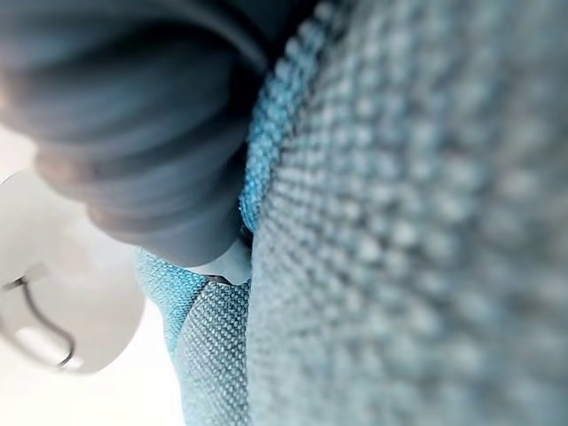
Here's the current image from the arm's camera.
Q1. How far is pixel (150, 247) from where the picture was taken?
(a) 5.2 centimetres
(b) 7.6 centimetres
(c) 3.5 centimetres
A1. b

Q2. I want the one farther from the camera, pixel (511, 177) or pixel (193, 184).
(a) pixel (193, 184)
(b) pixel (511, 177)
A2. a

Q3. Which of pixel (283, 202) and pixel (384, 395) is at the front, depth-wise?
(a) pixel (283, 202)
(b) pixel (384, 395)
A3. b

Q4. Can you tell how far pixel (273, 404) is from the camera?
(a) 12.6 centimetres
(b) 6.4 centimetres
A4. b

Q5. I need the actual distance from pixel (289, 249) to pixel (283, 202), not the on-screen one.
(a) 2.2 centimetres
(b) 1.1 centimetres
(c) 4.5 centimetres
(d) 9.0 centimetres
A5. b

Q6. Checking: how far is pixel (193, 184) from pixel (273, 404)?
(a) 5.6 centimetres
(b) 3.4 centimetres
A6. a

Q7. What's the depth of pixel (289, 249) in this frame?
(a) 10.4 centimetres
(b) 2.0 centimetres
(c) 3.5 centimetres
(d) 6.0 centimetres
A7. d

